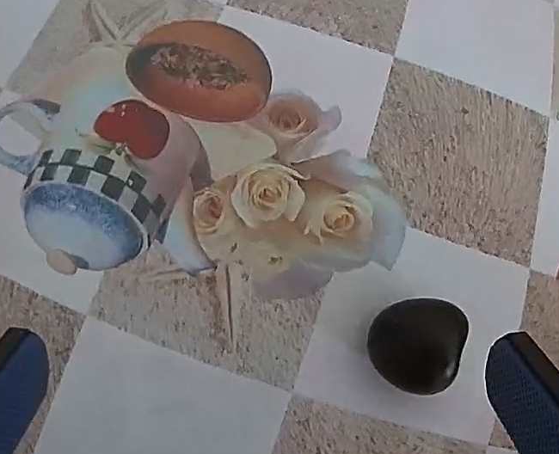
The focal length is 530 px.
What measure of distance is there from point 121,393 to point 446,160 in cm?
13.0

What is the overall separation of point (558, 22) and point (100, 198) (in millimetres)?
201

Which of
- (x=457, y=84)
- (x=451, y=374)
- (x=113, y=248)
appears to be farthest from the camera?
(x=457, y=84)

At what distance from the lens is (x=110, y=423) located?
14.3 centimetres

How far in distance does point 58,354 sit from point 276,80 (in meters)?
0.116

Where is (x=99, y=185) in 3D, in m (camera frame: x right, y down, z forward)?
(-0.058, -0.013, 0.164)

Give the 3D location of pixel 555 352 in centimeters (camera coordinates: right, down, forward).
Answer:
(9.3, 4.4, 15.9)

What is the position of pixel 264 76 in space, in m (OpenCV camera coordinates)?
(-0.005, -0.052, 0.179)

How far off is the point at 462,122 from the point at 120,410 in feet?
0.487

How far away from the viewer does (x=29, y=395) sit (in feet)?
0.311

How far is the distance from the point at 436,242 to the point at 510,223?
3.0 cm

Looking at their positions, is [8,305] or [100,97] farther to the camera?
[100,97]

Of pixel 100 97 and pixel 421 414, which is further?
pixel 100 97

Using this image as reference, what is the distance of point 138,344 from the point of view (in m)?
0.151

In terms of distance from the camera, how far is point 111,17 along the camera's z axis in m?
0.182

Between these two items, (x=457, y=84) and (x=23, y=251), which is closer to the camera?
(x=23, y=251)

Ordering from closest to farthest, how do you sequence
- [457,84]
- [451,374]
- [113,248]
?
[451,374]
[113,248]
[457,84]

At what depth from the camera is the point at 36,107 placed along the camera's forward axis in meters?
0.170

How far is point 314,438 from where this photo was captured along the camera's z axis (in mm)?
147

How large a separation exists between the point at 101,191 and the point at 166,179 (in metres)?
0.022

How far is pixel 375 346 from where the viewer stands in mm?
145

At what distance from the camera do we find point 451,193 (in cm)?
17.3

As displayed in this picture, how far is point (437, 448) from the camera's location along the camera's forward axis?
148 mm
